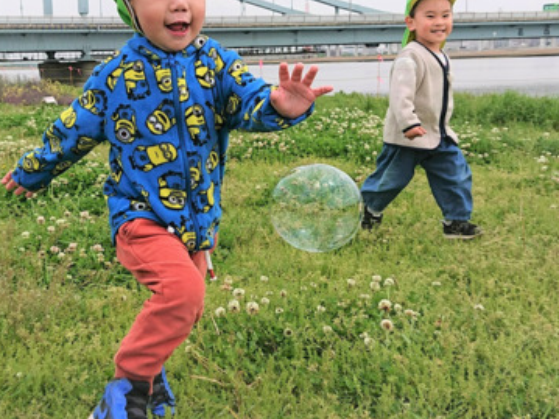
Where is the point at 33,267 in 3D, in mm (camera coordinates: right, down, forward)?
(-1651, 389, 4333)

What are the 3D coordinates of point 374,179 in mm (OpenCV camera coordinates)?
(788, -259, 5723)

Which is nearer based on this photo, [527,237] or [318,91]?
[318,91]

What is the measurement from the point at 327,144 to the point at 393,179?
2.84 m

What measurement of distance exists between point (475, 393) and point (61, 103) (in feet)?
51.8

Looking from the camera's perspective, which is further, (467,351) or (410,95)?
(410,95)

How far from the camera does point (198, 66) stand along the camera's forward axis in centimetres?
266

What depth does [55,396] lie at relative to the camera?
2983 millimetres

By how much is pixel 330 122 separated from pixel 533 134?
109 inches

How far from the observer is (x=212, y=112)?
8.86 ft

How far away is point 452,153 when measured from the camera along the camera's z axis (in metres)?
5.52

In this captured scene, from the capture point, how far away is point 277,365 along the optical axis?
11.0ft

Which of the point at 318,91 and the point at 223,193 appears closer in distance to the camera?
the point at 318,91

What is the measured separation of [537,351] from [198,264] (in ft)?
6.04

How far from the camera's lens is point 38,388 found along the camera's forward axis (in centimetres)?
304

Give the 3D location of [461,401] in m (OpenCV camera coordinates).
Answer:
(0.79, 0.84, 3.11)

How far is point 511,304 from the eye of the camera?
400cm

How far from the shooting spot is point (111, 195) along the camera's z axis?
2751 mm

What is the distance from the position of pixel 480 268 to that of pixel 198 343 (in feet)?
6.77

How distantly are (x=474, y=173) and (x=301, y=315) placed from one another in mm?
4406

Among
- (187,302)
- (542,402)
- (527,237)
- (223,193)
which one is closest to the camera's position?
(187,302)

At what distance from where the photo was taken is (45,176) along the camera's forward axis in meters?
2.82

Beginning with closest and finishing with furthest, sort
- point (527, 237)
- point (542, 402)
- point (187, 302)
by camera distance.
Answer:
point (187, 302) < point (542, 402) < point (527, 237)
